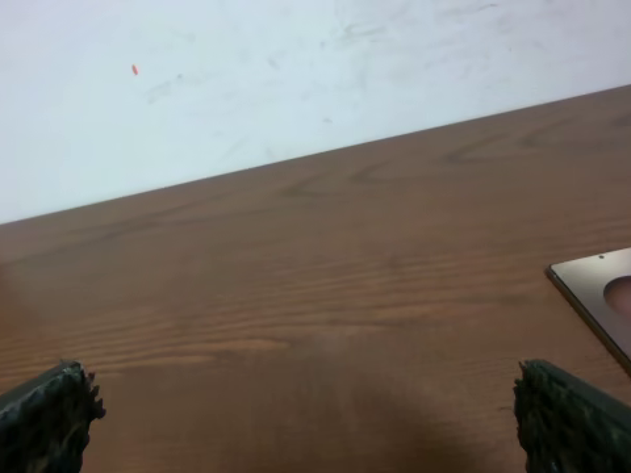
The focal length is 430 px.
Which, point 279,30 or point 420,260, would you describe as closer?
point 420,260

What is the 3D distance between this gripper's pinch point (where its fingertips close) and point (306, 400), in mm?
200

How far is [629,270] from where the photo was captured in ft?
1.015

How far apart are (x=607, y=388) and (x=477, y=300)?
3.79 inches

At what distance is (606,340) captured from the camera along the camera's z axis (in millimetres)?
272

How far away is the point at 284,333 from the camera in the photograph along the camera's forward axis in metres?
0.334

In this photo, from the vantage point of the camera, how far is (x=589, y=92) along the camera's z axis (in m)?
0.596

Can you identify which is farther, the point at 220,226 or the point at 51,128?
the point at 51,128

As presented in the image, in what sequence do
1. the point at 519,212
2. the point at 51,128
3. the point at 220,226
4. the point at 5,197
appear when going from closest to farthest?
the point at 519,212 < the point at 220,226 < the point at 51,128 < the point at 5,197

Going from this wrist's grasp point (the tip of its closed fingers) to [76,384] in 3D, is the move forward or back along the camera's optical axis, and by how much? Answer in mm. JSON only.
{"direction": "back", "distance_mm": 19}

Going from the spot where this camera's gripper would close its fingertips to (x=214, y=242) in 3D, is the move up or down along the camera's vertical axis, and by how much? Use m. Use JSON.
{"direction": "up", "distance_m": 0.027}

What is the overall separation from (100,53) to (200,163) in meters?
0.185

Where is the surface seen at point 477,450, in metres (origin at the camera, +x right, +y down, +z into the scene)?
(0.088, 0.116, 0.236)

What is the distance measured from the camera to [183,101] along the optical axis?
0.559 m

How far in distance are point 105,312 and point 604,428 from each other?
412 mm

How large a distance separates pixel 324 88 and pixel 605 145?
331mm

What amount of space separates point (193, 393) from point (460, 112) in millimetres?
499

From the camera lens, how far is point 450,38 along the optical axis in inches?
21.41

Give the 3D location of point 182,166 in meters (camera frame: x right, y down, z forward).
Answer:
(-0.193, -0.101, 0.606)

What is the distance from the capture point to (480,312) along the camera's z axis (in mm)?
316

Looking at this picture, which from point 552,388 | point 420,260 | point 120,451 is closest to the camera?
point 552,388

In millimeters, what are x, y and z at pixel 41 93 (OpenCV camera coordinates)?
(-361, -188, 540)

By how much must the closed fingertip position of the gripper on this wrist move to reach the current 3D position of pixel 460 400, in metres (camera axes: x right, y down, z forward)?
(0.093, 0.065, 0.167)

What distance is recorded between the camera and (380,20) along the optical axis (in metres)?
0.526

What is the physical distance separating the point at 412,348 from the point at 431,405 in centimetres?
4.5

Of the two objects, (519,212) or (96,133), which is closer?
(519,212)

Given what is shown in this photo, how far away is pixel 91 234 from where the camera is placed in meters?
0.541
